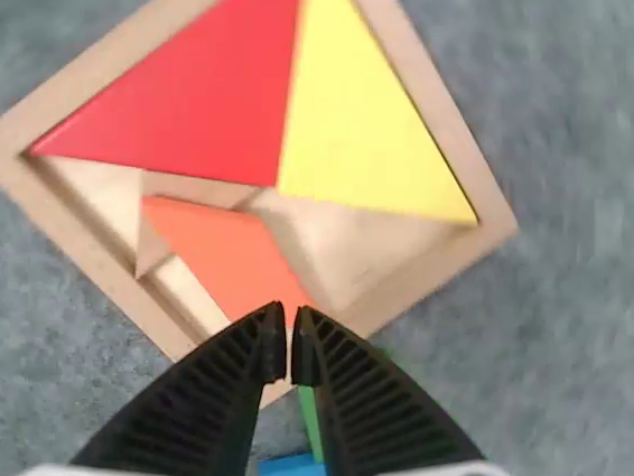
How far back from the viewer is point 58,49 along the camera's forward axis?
0.142m

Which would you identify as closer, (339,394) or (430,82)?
(339,394)

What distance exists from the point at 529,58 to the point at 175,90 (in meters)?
0.114

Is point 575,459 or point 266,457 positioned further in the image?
point 575,459

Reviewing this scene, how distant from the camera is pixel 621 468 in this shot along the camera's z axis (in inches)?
9.28

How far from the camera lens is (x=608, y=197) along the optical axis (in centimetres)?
18.8

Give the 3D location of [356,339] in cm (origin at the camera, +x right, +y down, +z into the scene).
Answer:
(0.9, 2.2, 11.0)

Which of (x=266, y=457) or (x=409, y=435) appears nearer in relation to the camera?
(x=409, y=435)

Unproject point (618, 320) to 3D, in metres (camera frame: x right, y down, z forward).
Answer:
(0.124, 0.034, 0.206)

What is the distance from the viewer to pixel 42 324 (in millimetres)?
166

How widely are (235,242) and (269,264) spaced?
0.014 meters

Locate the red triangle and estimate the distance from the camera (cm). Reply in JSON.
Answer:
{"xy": [203, 93], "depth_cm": 14.3}

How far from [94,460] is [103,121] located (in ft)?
0.312

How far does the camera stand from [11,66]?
141mm

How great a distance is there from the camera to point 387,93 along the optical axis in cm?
15.2

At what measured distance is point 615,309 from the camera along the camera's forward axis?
0.671 ft

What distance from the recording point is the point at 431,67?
0.152 metres

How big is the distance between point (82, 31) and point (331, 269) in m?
0.103
